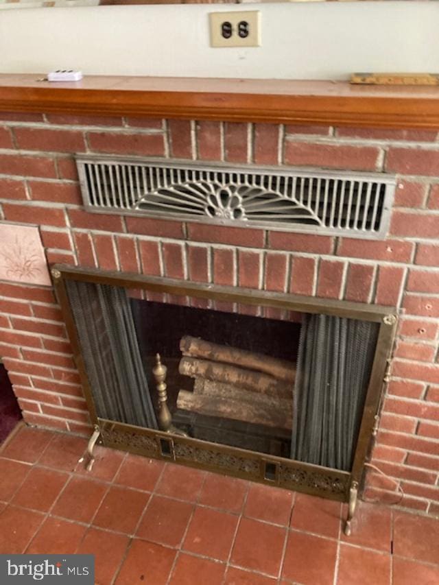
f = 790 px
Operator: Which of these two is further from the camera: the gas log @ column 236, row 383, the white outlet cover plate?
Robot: the gas log
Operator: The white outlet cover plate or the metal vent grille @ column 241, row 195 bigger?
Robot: the metal vent grille
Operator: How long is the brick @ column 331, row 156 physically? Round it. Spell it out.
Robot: twenty centimetres
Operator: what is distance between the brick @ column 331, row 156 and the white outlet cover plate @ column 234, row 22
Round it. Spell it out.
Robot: thirty-nine centimetres
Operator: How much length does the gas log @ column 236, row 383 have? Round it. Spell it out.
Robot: thirty-three centimetres
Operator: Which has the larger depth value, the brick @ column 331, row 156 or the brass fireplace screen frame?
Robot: the brass fireplace screen frame
